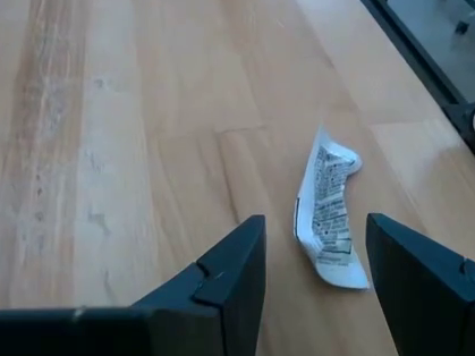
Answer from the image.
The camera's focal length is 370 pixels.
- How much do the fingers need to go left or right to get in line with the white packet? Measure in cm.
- Right: 0.5 centimetres
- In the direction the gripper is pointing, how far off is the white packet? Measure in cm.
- 1.1 centimetres
